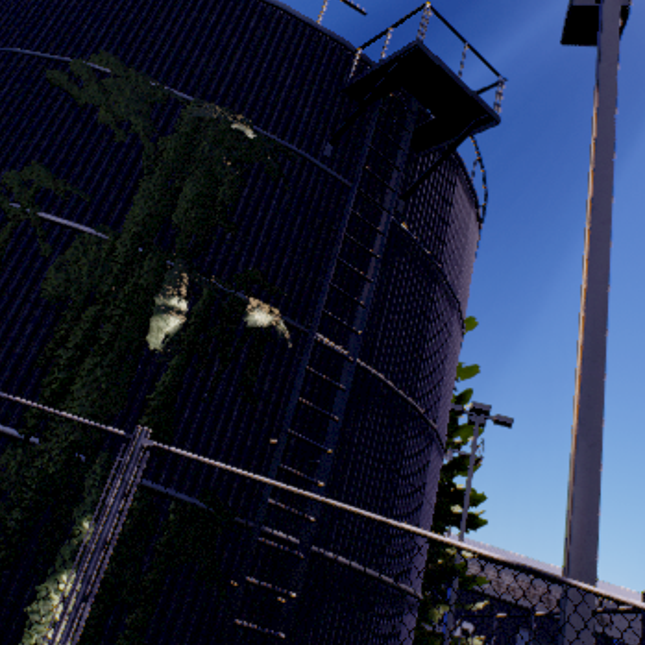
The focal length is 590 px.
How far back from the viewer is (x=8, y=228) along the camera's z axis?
27.8 ft

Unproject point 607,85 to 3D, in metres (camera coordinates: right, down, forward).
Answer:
(2.89, -2.47, 6.20)

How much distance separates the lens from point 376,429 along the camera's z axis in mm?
11256

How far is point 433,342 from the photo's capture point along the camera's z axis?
13253 mm

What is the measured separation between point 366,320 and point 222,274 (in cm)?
306

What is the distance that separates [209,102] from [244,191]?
72.3 inches

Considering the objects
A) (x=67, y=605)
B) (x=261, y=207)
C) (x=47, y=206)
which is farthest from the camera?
(x=261, y=207)

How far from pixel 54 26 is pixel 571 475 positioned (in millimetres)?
10958

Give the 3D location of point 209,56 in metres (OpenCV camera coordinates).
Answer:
(-2.12, -5.04, 10.40)

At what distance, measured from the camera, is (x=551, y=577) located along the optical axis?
429 cm

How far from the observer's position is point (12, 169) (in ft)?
29.1

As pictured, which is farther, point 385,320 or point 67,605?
point 385,320

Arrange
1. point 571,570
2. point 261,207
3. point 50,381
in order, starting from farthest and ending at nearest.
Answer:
point 261,207 > point 50,381 > point 571,570

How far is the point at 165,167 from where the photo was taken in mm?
9430

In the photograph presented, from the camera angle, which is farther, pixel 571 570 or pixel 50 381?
pixel 50 381

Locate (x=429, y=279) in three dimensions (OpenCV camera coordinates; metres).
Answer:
(2.23, -1.00, 13.07)

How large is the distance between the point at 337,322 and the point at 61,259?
4597 mm

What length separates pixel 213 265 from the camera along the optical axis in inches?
372

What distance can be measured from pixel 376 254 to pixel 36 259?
5.95 metres

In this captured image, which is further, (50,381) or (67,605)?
(50,381)

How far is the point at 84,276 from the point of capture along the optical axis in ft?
28.0

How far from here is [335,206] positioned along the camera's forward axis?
1103 cm

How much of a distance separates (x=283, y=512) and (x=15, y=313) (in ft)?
16.4
